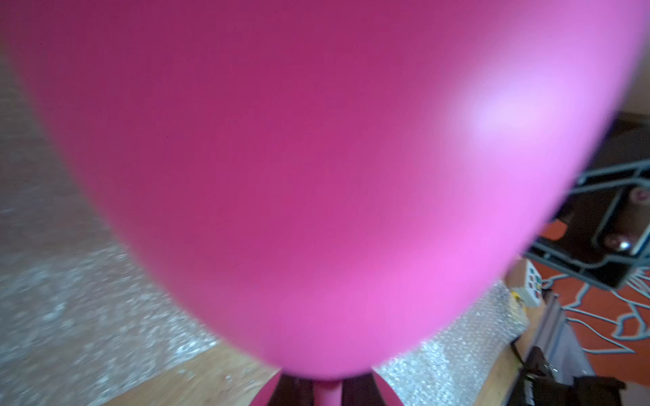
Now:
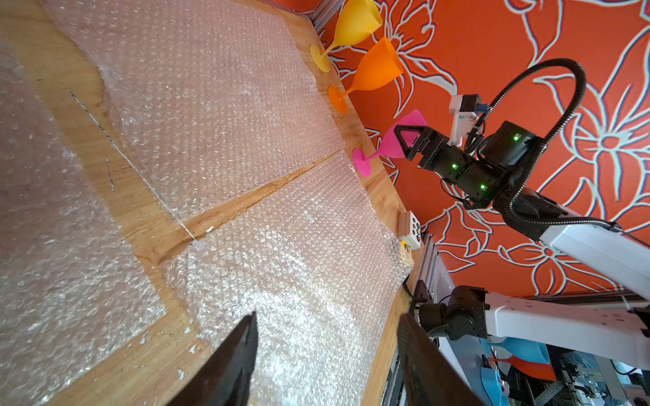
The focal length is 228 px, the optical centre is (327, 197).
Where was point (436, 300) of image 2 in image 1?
[559, 380]
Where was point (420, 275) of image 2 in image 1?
[537, 341]
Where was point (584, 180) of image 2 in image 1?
out of view
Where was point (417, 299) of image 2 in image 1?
[530, 369]
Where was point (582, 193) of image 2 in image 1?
out of view
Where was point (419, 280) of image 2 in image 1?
[535, 347]
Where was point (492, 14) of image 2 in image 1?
out of view
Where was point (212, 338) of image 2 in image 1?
hidden
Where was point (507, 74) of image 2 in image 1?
out of view
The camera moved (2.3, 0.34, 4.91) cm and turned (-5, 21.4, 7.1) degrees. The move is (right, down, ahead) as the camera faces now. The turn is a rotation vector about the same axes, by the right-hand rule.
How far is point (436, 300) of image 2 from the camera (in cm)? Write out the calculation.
Same point in image 1: (559, 380)
Lens distortion: small, but non-square pixels can throw off triangulation
Estimated depth ≈ 62.5 cm
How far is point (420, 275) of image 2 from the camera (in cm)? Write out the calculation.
Same point in image 1: (537, 341)
Lens distortion: small, but non-square pixels can throw off triangulation
Estimated depth ≈ 62.3 cm
